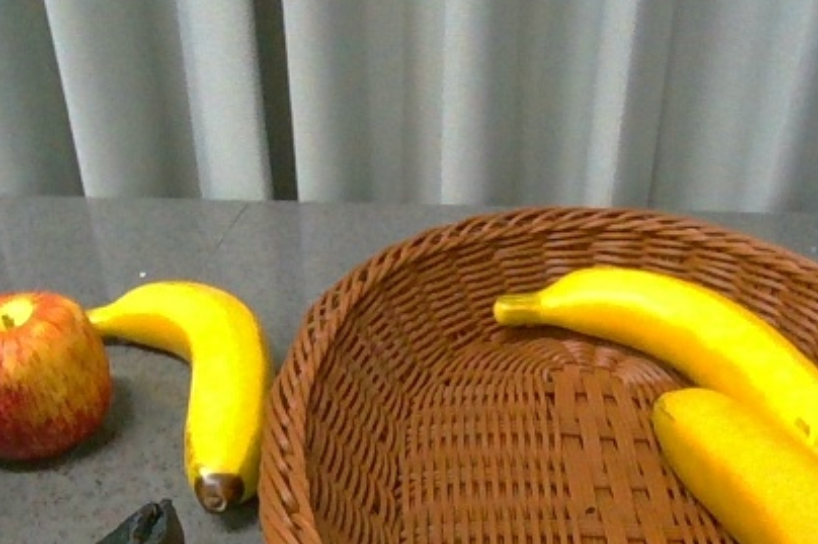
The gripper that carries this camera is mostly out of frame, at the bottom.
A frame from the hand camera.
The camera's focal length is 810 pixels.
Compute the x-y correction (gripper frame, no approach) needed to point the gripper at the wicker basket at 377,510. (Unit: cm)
left 2.4; down 14.0

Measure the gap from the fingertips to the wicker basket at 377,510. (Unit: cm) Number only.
21.1

